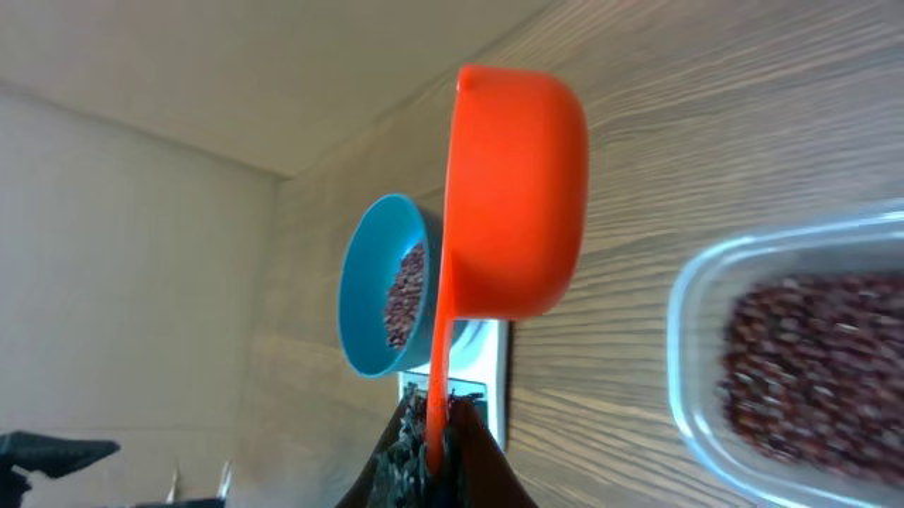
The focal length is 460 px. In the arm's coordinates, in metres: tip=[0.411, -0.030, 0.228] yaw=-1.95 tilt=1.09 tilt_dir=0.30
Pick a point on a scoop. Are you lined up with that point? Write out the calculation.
Scoop: at (516, 198)
Spot straight below the gripper: (775, 415)
Error right in the image ~ 0.022 m, ignoring height (the point only appears left of the landing spot because of the viewpoint)
Error up in the image ~ 0.043 m
Image right, in the arm's axes = (cos(yaw), sin(yaw)) = (cos(-1.95), sin(-1.95)) = (-0.370, -0.929)
Image up, in the arm's axes = (-sin(yaw), cos(yaw)) = (0.929, -0.370)
Move = error right * image right + error up * image up = 0.022 * (-0.370, -0.929) + 0.043 * (0.929, -0.370) = (0.032, -0.036) m
Goal = tip + move = (0.411, -0.030) + (0.032, -0.036) = (0.443, -0.066) m
Length of the move = sqrt(0.032**2 + (-0.036)**2) = 0.048 m
Lined up (within 0.02 m)? 0.048 >= 0.02, so no
